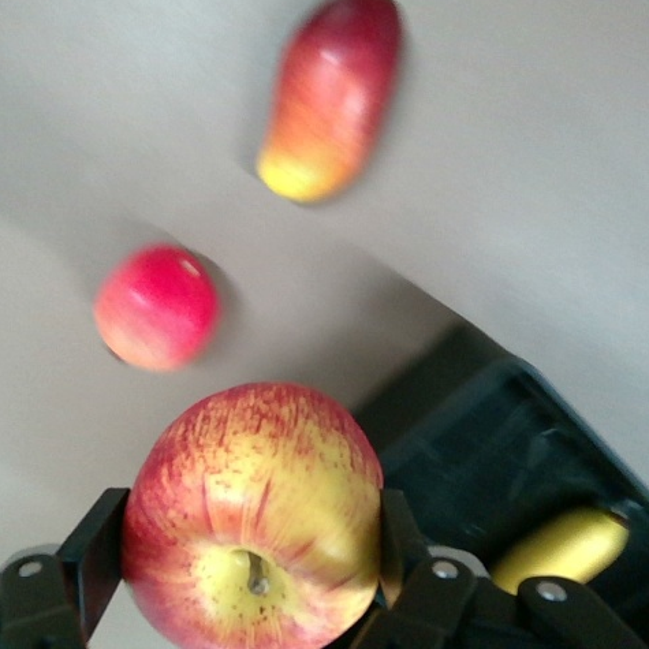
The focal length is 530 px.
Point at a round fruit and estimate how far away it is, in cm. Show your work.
Location: (159, 308)
Edge pixels: (114, 355), (202, 267)
Size in pixels = sqrt((202 - 114)^2 + (355 - 267)^2) = 124 px
Real size: about 7.8 cm
Depth = focal length * real size / size in pixels = 530 * 7.8 / 124 = 33.3 cm
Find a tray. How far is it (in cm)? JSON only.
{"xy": [500, 431], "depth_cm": 40.9}
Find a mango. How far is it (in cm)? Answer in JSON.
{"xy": [334, 96], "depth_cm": 28.5}
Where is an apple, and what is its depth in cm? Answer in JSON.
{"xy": [254, 521], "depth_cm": 12.5}
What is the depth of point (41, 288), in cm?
38.9
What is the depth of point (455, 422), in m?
0.408
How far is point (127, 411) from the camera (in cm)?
42.0
